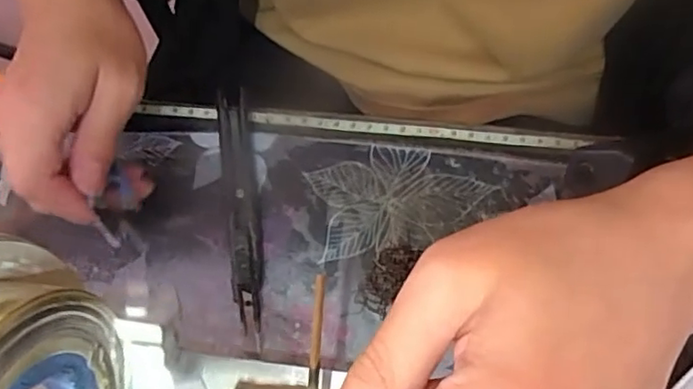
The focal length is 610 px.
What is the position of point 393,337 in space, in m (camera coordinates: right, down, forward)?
(0.013, 0.039, 0.163)

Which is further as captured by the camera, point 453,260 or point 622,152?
point 622,152

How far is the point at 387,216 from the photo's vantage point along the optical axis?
0.344 meters

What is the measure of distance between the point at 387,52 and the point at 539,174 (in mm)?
181

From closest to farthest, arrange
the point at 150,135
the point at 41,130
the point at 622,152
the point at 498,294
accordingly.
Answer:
the point at 498,294
the point at 622,152
the point at 41,130
the point at 150,135

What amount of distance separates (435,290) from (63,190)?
0.683ft

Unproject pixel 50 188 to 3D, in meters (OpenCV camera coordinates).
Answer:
(-0.135, -0.002, 0.292)

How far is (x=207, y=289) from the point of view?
343 millimetres

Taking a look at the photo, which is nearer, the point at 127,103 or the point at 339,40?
the point at 127,103

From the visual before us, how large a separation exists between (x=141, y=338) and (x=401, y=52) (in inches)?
12.62

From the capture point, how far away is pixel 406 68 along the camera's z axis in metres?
0.475

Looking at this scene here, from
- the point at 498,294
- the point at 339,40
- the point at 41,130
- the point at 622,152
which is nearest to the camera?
the point at 498,294

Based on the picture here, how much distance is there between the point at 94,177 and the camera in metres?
0.307

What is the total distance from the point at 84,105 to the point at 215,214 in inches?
3.51

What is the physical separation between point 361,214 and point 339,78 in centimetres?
18.7

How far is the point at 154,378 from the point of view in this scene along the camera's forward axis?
0.214 m

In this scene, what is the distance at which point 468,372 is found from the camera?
0.139 metres

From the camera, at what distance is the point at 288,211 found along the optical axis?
1.162 feet

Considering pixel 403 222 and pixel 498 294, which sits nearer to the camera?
pixel 498 294

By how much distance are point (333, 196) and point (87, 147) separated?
5.05 inches

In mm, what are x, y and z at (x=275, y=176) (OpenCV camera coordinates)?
(-41, -10, 363)

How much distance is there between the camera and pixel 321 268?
1.113ft

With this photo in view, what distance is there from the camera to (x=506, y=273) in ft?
0.506
